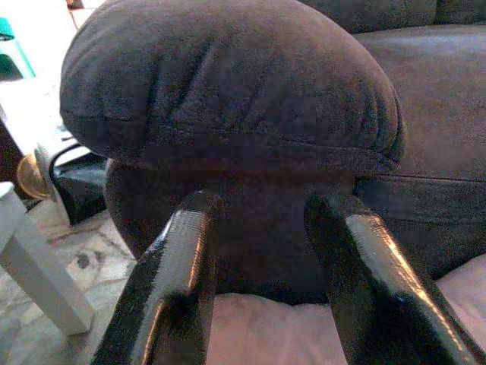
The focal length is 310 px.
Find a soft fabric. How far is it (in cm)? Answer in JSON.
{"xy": [248, 85], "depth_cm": 17.9}
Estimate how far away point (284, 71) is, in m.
0.183
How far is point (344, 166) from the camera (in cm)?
22.7
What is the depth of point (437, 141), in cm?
31.2
